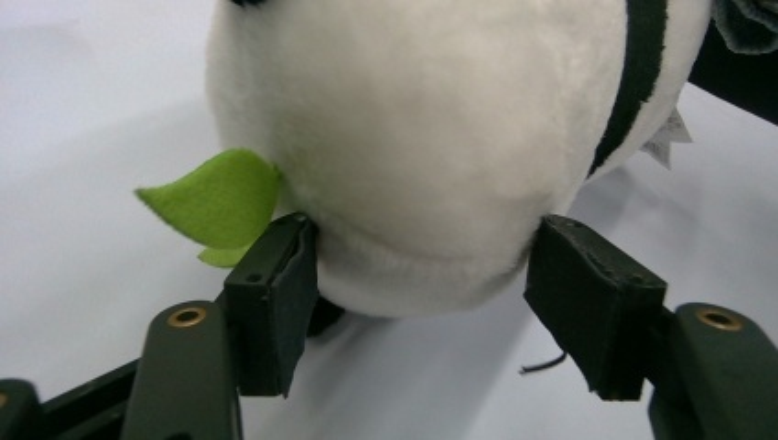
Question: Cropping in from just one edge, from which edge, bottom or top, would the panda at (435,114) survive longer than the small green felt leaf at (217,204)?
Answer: Bottom.

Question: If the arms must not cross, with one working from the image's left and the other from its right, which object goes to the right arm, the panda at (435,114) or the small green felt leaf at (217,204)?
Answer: The panda.

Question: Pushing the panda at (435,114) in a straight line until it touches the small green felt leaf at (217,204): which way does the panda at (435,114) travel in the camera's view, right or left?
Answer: Left.

